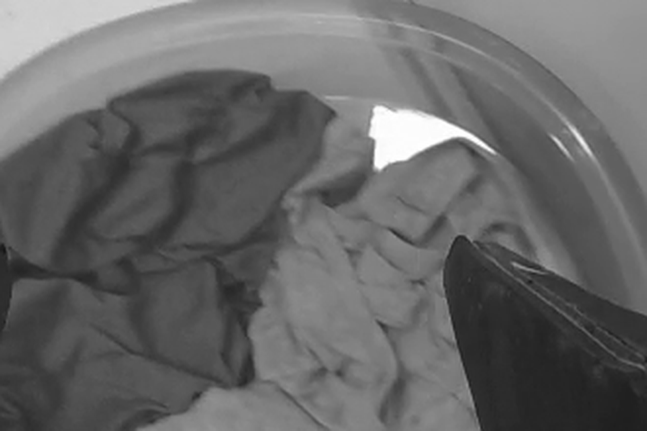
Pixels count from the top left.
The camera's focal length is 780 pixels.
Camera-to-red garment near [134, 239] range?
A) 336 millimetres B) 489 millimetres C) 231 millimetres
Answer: B
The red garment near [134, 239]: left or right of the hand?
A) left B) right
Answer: A
